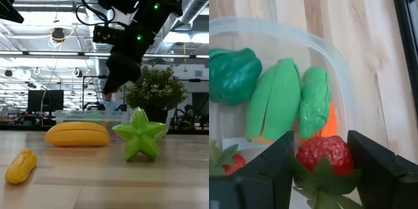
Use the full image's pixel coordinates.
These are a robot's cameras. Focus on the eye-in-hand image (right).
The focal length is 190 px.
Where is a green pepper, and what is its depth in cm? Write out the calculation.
Position in the image: (227, 73)
Edge pixels: (227, 50), (229, 105)
Apparent size = sqrt((229 - 227)^2 + (105 - 50)^2) = 55 px
True size ≈ 4.6 cm
Depth = focal length * true size / apparent size = 190 * 4.6 / 55 = 15.9 cm
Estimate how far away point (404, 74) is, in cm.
35.9
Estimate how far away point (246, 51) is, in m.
0.167
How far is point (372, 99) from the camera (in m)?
0.300
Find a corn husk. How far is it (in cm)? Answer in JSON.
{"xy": [274, 99], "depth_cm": 15.9}
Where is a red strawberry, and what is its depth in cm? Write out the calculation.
Position in the image: (324, 154)
Edge pixels: (296, 155), (351, 155)
Apparent size = 351 - 296 = 55 px
True size ≈ 2.6 cm
Depth = focal length * true size / apparent size = 190 * 2.6 / 55 = 9.0 cm
